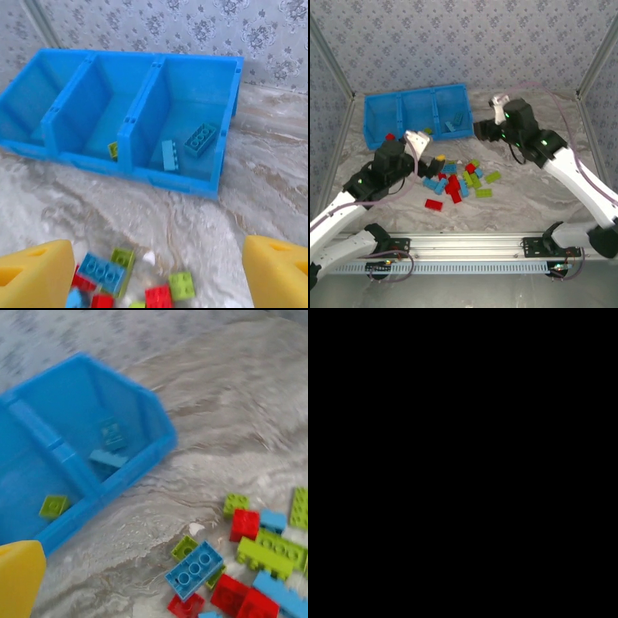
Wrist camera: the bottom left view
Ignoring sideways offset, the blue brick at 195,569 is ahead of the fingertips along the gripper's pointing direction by 149 mm.
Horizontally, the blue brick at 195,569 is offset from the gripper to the right.
